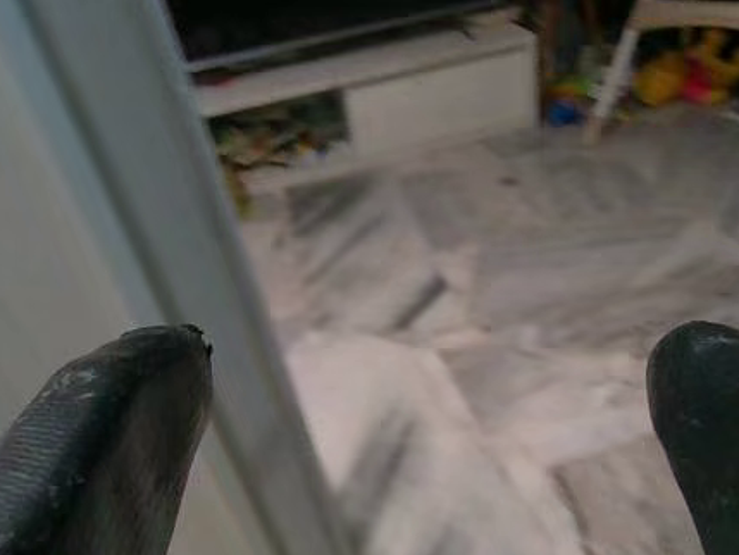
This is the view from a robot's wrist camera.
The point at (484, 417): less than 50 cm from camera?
no
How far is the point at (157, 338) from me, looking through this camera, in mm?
Approximately 90 mm.
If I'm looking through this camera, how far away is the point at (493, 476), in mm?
The point at (493, 476) sits about 1012 mm away.
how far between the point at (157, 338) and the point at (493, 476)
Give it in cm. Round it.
Close to 99 cm.
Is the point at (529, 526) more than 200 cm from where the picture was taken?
no
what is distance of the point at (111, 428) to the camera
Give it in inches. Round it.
It's 3 in away.
